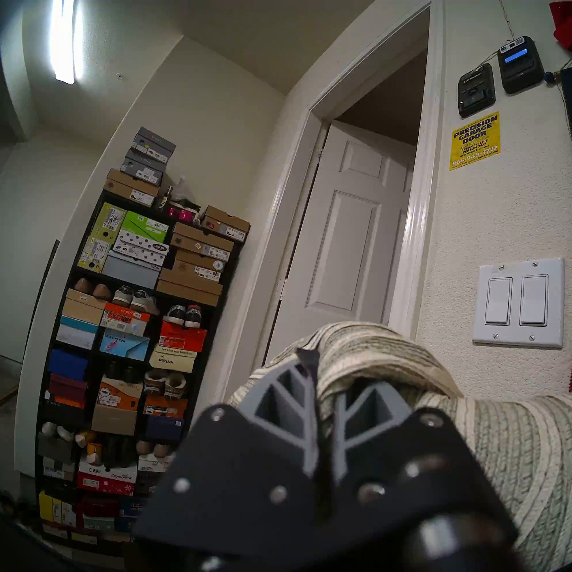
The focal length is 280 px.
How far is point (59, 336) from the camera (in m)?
1.007
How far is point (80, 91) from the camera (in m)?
2.233
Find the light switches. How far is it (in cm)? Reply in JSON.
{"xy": [516, 304], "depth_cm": 34.3}
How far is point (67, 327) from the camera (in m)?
1.033
